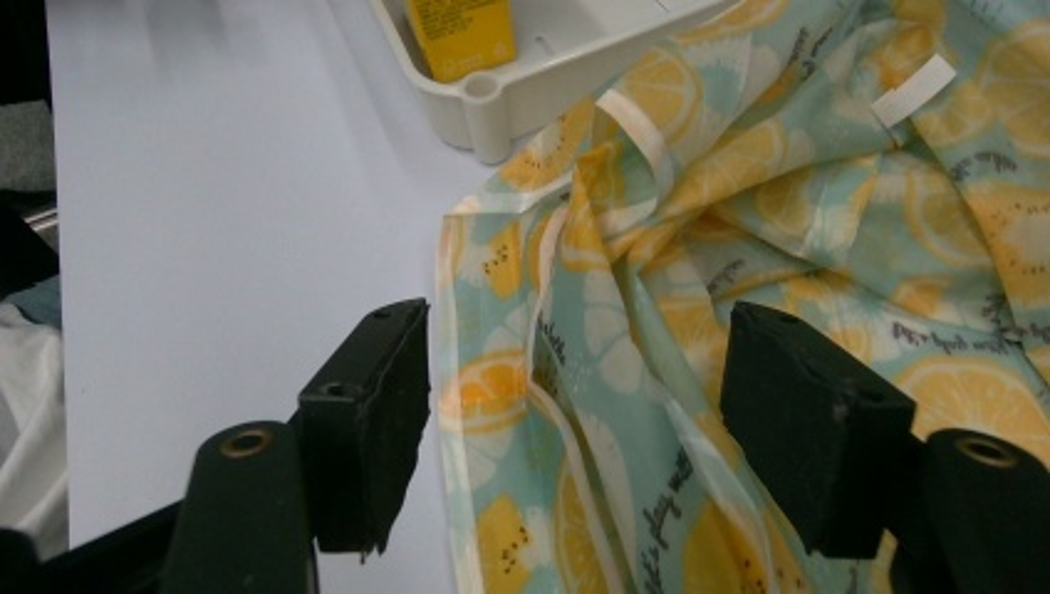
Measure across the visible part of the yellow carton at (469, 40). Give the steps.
Actual size ≈ 4.4 cm
Opposite edges: (417, 40), (513, 40)
Size in the image = 513 − 417 = 96 px
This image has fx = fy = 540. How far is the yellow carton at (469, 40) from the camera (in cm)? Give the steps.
Depth = focal length × actual size ÷ size in the image = 540 × 4.4 ÷ 96 = 24.8 cm
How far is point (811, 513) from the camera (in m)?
0.074
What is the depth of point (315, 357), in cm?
19.4
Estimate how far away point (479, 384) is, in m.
0.177
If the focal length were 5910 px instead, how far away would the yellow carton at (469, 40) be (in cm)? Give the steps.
Depth = focal length × actual size ÷ size in the image = 5910 × 4.4 ÷ 96 = 270.9 cm
